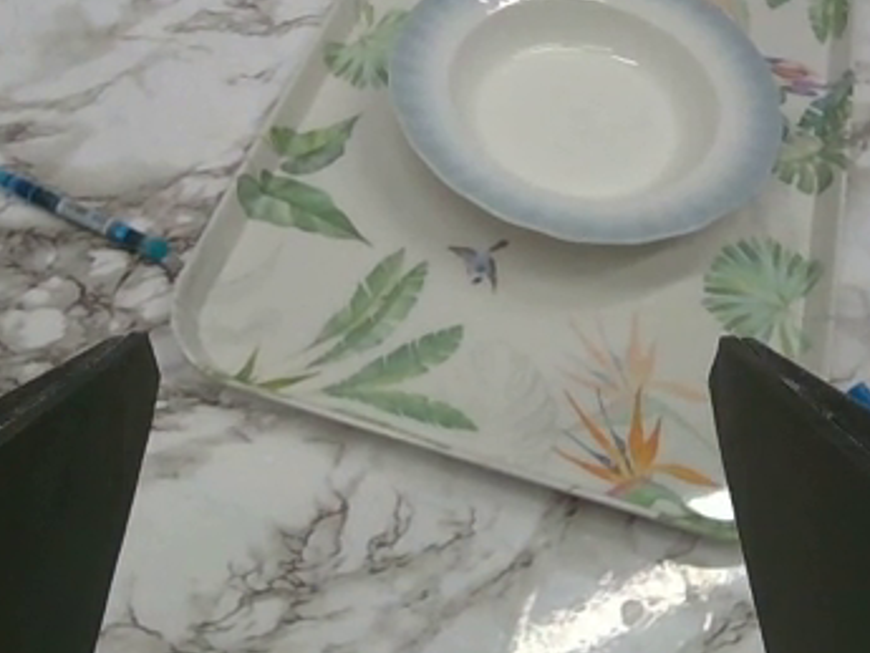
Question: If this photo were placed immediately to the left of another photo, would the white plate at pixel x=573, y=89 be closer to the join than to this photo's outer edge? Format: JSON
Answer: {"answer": "yes"}

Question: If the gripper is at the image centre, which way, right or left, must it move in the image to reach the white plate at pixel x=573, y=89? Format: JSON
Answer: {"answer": "right"}

